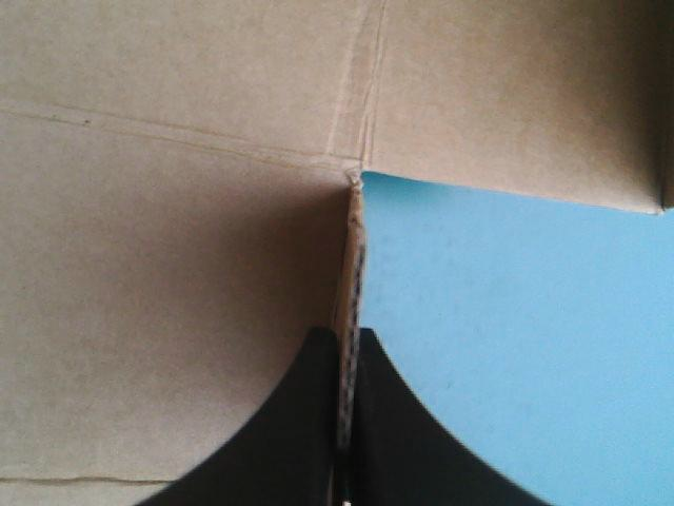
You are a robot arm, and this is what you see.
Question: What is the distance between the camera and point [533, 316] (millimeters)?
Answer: 256 millimeters

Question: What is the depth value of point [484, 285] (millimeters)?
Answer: 244 millimeters

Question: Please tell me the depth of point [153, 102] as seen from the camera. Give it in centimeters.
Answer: 17.4 centimeters

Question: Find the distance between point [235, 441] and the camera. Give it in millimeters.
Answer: 74 millimeters

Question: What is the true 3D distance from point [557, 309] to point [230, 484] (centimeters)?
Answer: 23.4 centimeters

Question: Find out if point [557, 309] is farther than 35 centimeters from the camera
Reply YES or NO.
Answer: NO

